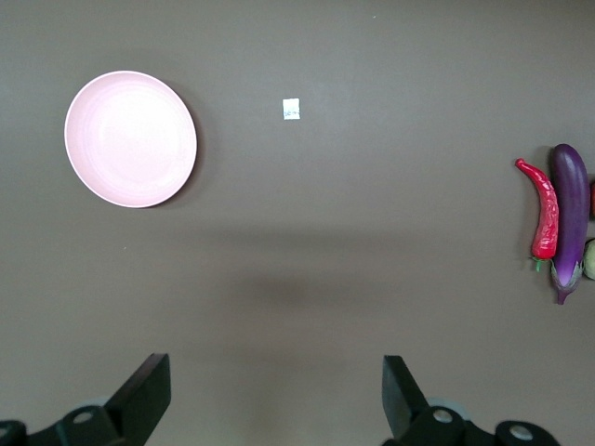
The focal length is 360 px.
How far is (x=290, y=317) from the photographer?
1.985 ft

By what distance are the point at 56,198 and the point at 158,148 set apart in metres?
0.194

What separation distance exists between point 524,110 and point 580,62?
9.6cm

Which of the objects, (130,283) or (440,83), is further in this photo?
(130,283)

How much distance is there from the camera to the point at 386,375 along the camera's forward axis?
0.142 metres

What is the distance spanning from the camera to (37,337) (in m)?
0.628

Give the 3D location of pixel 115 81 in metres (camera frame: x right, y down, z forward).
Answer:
(-0.274, -0.216, 0.529)

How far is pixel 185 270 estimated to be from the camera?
59.6cm

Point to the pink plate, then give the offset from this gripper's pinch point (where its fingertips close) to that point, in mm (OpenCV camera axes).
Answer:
[130,138], offset (-253, -199, 391)

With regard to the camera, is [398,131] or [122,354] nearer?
[398,131]

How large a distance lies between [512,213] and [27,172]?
2.544ft

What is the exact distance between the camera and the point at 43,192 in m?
0.579

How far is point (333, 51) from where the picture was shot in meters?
0.527

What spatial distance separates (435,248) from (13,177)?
0.689 meters

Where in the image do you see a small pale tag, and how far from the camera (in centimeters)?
[291, 110], 54.4 centimeters

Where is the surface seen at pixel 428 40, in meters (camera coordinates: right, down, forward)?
(0.186, -0.272, 0.520)

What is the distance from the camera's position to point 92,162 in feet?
1.831

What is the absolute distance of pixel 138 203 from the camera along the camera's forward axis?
1.836 ft
